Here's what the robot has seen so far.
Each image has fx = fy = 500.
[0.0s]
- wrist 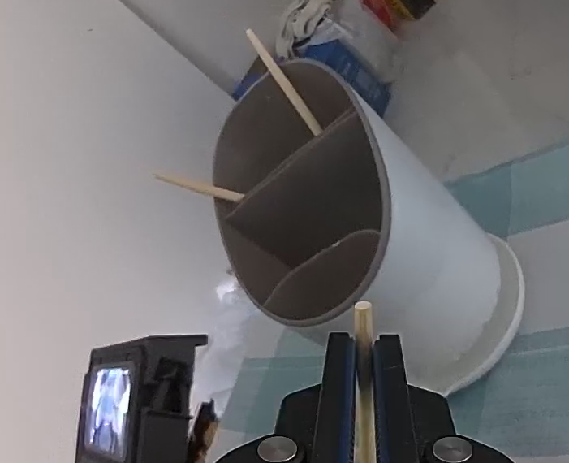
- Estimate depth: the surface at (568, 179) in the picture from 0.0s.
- 0.283m
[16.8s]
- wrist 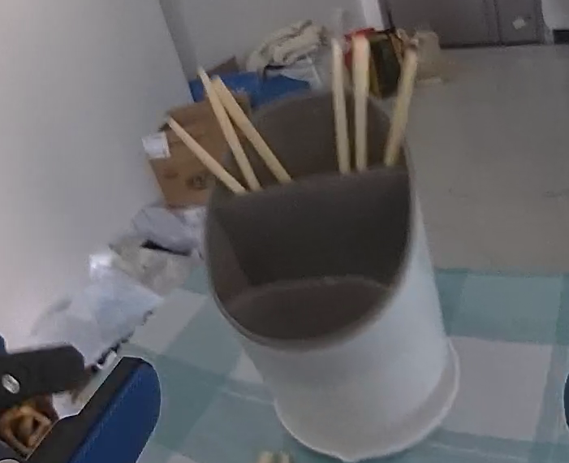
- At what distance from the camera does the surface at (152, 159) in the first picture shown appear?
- 1.286m
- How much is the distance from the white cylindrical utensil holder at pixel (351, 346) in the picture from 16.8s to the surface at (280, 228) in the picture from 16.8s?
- 0.079m
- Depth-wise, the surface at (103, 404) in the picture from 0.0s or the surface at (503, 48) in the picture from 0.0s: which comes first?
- the surface at (103, 404) in the picture from 0.0s
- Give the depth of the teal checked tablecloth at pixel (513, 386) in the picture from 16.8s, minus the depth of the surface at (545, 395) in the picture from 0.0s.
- 0.052m
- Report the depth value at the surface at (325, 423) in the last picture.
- 0.247m
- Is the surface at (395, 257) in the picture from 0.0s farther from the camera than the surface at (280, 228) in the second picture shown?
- no
